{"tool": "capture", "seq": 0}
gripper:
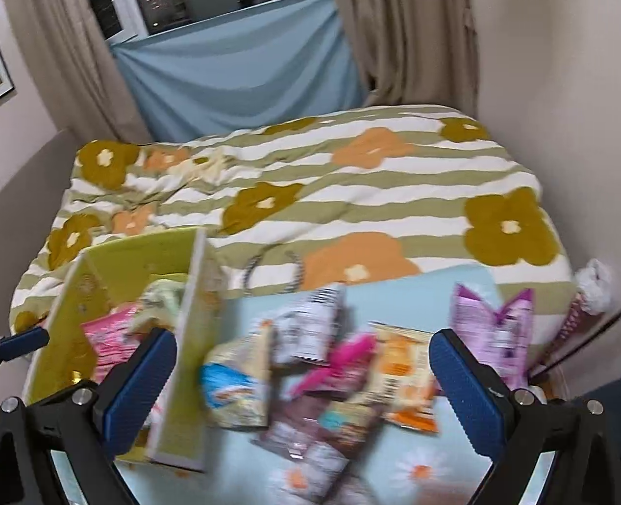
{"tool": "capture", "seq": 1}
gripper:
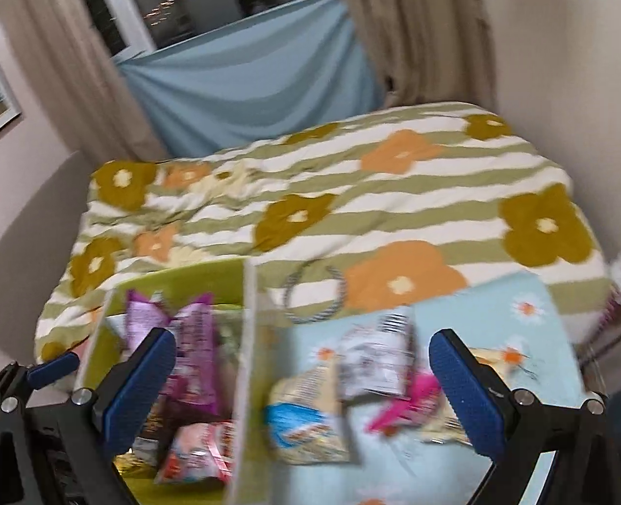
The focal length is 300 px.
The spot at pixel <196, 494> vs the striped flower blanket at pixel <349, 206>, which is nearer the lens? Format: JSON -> {"result": "spot at pixel <196, 494>"}
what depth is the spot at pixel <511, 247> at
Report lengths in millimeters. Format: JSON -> {"result_mm": 587}
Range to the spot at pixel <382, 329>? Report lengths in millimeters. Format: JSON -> {"result_mm": 305}
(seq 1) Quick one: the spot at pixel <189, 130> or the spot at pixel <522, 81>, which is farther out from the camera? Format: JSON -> {"result": "spot at pixel <189, 130>"}
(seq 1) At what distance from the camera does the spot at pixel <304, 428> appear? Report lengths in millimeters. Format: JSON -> {"result_mm": 256}
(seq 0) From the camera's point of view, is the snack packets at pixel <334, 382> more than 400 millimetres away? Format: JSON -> {"result": false}
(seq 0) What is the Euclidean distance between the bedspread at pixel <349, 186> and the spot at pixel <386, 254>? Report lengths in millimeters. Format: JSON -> {"result_mm": 263}
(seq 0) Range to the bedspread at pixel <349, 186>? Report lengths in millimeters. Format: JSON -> {"result_mm": 849}
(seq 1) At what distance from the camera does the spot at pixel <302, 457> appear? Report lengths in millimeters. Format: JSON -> {"result_mm": 257}
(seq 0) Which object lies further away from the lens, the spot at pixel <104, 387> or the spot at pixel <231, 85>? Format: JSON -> {"result": "spot at pixel <231, 85>"}
